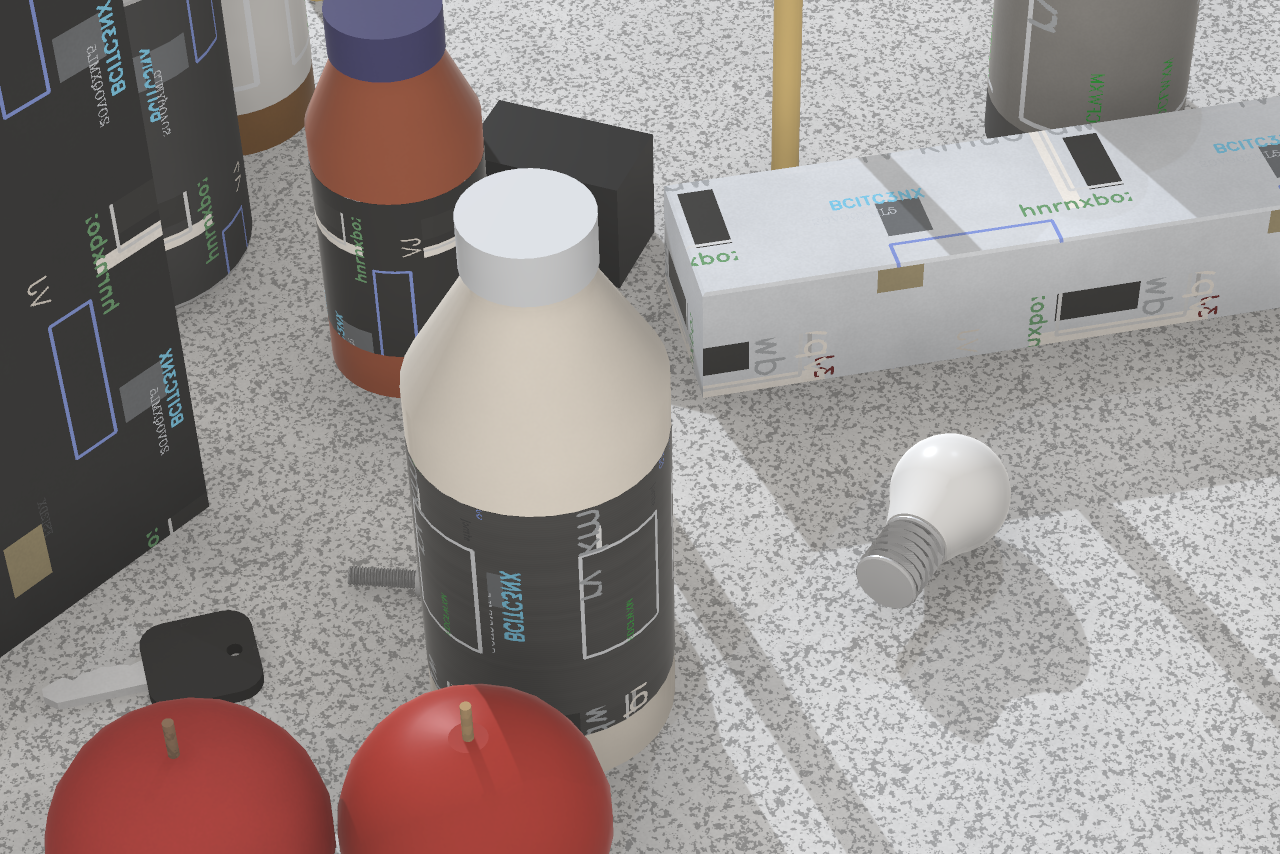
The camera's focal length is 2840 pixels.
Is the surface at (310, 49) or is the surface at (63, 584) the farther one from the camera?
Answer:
surface at (310, 49)
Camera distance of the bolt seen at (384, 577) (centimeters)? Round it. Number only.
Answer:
71
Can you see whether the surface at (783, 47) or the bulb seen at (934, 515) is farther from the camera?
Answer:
surface at (783, 47)
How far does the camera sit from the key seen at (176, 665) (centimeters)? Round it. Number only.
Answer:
69
